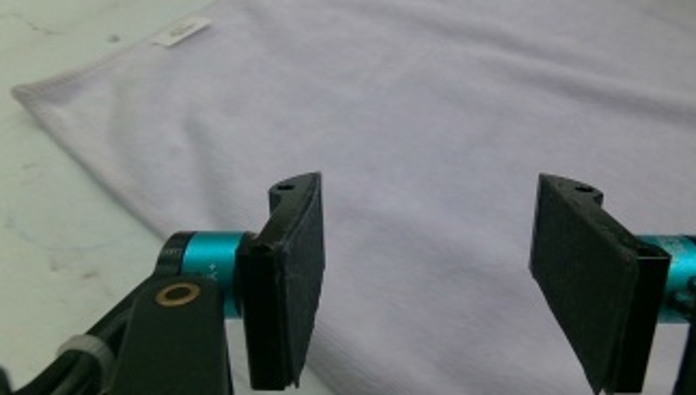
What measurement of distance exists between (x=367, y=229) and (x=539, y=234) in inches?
3.45

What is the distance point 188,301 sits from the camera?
69mm

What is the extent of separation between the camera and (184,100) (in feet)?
0.745

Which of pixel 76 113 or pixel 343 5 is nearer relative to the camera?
pixel 76 113

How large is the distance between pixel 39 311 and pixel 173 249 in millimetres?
115

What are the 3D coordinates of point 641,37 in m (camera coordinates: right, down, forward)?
(0.170, -0.092, 0.255)

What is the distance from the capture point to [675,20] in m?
0.265

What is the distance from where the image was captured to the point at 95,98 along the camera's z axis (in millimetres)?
229

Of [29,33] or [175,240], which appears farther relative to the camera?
[29,33]

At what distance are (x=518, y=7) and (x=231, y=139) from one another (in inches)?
7.45

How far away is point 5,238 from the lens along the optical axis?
0.184 metres

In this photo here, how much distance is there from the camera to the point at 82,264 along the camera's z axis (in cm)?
17.7

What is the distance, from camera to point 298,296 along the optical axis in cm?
8.2

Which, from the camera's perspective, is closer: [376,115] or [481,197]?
[481,197]

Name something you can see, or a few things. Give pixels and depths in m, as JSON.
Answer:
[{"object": "small white label", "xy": [184, 33], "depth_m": 0.259}]

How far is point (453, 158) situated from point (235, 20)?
0.151 meters

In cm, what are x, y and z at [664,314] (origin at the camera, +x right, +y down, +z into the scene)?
(5.2, 1.9, 7.2)

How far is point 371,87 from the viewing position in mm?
231
